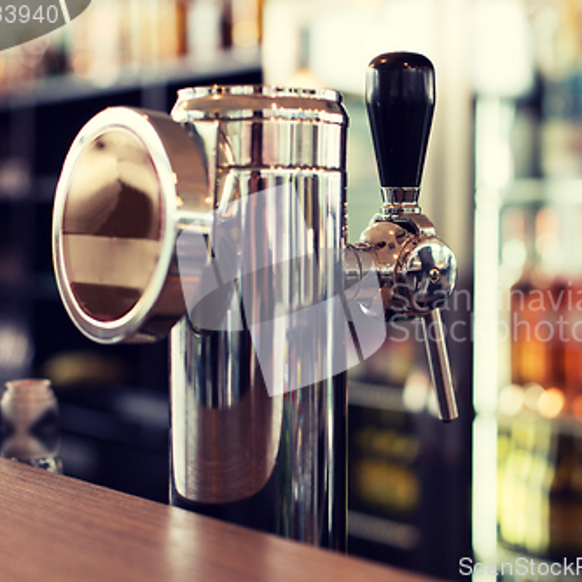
In this image, the depth of the polished metal cylinder is roughly 74 cm.
The range from the camera to the chrome beer tap tower is 73 cm.
The camera's distance to the spot at (280, 259) comes out to 74 cm.
distance from the black tap handle at (401, 114) to the chrome beer tap tower at (256, 277) is roughly 20 cm
The distance of the spot at (275, 198) from the polished metal cylinder at (263, 317) is about 7 cm.
